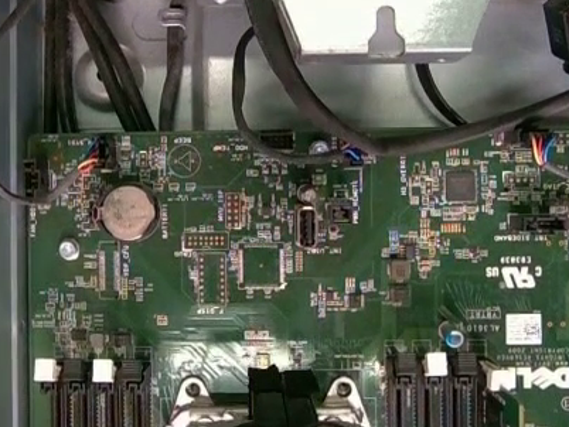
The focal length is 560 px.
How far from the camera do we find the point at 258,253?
0.210 metres

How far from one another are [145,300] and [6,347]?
52mm

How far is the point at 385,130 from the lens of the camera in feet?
0.685

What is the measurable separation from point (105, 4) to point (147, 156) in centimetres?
6.9

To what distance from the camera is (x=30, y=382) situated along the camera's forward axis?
0.208 meters

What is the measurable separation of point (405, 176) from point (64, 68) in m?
0.141

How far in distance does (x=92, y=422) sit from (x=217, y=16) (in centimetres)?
16.3

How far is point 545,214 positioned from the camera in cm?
21.1

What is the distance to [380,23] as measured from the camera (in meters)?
0.127

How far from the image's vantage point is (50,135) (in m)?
0.206

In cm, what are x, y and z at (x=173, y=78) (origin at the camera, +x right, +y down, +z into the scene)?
(-4.5, -5.4, 21.9)

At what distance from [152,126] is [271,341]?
9.5 centimetres

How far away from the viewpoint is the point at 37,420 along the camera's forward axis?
8.21 inches

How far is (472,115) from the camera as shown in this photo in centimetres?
22.3

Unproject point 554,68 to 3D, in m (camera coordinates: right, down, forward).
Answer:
(0.106, -0.058, 0.224)

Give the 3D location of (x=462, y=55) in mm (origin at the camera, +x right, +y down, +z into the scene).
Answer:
(42, -37, 132)

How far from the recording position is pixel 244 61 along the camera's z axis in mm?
217

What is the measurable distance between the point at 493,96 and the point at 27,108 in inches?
7.16

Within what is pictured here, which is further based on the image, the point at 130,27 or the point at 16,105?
the point at 130,27
